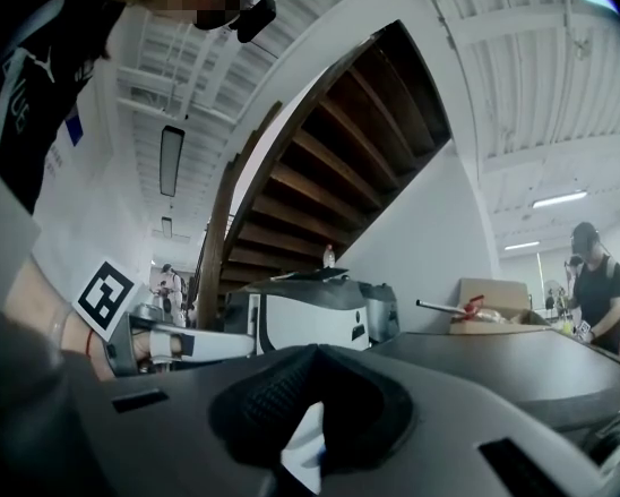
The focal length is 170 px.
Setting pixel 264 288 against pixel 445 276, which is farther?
pixel 445 276

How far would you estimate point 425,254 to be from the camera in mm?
1424

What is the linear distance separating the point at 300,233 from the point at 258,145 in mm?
882

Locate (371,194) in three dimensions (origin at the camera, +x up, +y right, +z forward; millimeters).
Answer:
(547, 608, 1605)

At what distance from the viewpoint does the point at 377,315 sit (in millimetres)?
1081

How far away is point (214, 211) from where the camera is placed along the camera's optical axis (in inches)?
61.34

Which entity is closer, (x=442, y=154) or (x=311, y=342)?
(x=311, y=342)

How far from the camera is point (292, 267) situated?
1.89m

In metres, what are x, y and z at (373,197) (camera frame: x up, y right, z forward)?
(0.526, 0.646, 1.643)

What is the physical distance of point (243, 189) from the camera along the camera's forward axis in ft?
4.84

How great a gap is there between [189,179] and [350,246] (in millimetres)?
2539

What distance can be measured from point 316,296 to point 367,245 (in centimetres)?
142.7

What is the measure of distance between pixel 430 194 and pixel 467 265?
0.78m

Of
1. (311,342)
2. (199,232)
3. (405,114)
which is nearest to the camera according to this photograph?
(311,342)

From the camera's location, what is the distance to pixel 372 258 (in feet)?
5.88

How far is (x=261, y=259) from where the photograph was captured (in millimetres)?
1670

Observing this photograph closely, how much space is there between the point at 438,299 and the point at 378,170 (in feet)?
4.29

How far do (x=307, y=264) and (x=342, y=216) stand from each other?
73.0cm

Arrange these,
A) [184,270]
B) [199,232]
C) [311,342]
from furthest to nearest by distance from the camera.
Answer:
[184,270] → [199,232] → [311,342]

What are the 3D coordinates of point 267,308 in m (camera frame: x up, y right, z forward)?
(-0.230, -0.166, 0.628)

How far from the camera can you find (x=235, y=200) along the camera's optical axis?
1.59 metres

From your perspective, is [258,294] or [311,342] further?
[258,294]

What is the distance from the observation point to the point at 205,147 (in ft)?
5.73
